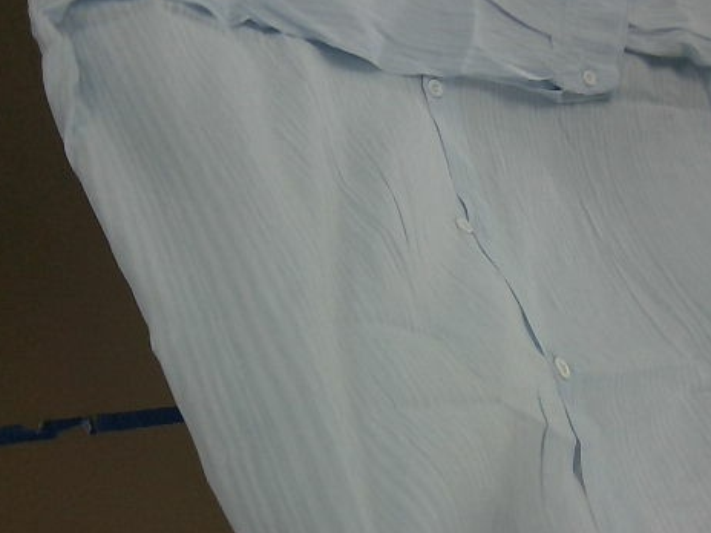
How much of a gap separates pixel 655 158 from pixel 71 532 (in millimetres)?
405

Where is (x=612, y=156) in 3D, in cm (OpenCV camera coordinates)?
(15.8, -6.7, 44.3)

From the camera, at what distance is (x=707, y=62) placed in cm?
49.6

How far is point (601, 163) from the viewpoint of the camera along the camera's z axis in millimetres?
438

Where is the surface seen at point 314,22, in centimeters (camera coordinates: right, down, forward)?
(-1.9, -11.7, 34.9)

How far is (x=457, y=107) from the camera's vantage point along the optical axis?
39.5cm

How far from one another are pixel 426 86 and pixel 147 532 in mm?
276

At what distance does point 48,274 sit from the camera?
35.8 centimetres

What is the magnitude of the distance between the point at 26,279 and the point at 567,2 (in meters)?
0.345

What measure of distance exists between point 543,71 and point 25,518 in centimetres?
37.2

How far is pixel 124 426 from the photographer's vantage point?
36.3 centimetres

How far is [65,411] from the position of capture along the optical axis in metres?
0.354

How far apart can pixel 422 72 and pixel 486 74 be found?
0.046 meters

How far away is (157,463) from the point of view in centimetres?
36.6

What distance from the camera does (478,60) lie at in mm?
403

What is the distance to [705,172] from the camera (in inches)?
18.82

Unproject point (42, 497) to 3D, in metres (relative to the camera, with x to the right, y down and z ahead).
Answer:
(-0.154, 0.114, 0.346)

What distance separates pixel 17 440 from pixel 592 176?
1.142 feet
